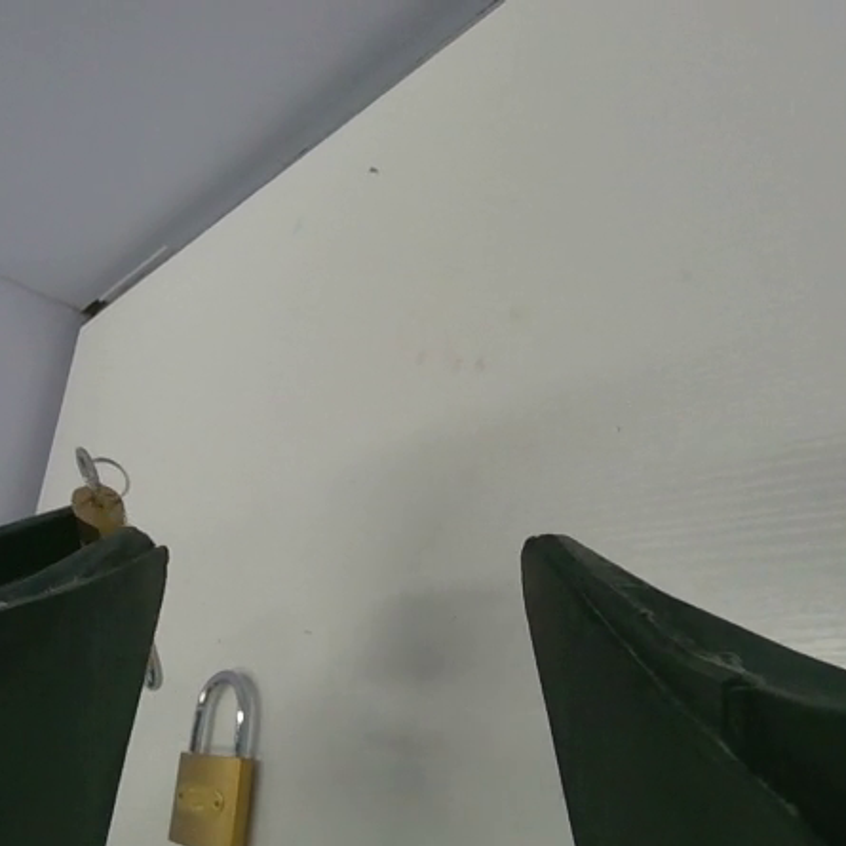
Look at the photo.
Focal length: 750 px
Measuring sideways from the brass padlock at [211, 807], which edge of the frame, right or left, could a ruler reach in the shortest distance? -> left
Taking image rows numbered from the top, is the row of the brass padlock minus the row of the steel shackle negative or positive? -> positive
If the brass padlock were pushed a little toward the left edge of the frame, would it get farther from the centre? -> yes
